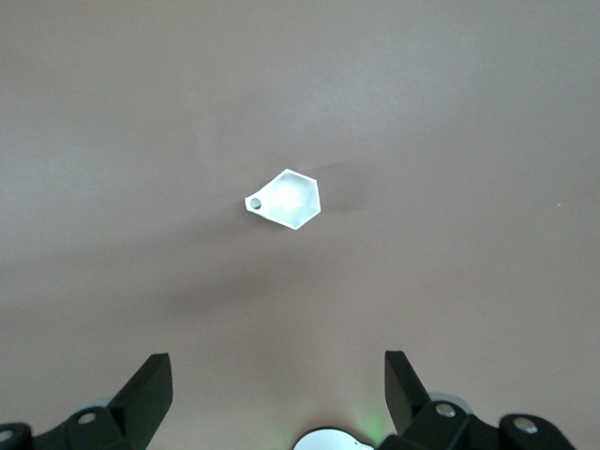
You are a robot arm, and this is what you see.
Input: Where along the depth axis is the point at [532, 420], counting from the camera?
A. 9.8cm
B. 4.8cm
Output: A. 9.8cm
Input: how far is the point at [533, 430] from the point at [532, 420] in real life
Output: 0.9cm
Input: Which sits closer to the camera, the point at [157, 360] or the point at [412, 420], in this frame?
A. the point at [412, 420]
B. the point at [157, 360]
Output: A. the point at [412, 420]
